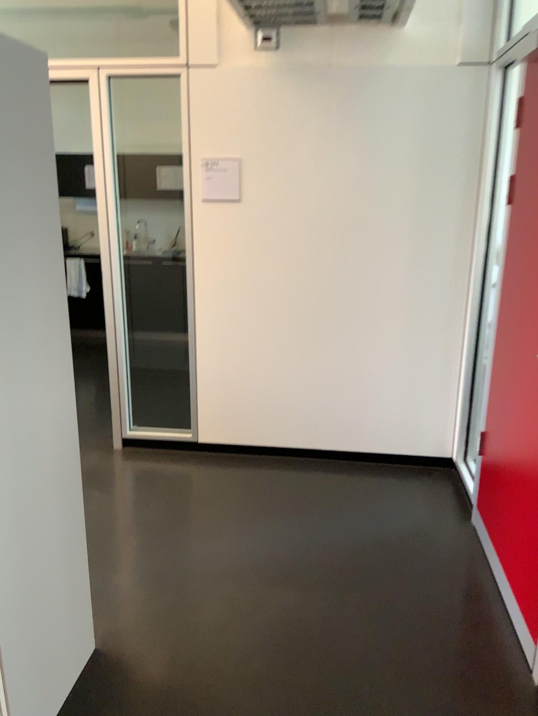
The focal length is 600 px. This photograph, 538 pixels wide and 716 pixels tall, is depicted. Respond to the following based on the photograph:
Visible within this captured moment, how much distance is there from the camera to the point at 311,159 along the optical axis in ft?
10.2

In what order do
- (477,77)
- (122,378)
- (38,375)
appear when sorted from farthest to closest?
(122,378) → (477,77) → (38,375)

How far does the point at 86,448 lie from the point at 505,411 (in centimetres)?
246

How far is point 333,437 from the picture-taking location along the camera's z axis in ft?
11.6

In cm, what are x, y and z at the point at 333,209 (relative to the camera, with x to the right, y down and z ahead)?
(35, -79, 318)

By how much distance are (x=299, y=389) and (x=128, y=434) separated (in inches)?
43.8

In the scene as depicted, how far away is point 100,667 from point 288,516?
3.95ft

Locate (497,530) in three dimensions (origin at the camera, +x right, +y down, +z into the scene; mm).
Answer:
(898, 679, 2364)

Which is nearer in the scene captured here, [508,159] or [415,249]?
[508,159]

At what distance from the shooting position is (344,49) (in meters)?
2.97

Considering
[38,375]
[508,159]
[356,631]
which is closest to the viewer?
[38,375]

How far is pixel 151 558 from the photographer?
104 inches

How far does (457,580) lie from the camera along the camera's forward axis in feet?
8.10

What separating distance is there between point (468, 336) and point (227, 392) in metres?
1.40

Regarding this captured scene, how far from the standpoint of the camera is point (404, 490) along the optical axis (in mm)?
3237

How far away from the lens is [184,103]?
3.11m

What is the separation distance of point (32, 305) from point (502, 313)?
1.80 metres

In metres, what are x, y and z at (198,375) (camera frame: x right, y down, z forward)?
(-0.41, 0.10, 3.51)

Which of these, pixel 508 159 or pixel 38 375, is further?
pixel 508 159

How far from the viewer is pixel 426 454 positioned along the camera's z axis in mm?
3499

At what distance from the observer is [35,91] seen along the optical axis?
4.91 feet

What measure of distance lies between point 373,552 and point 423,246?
159cm
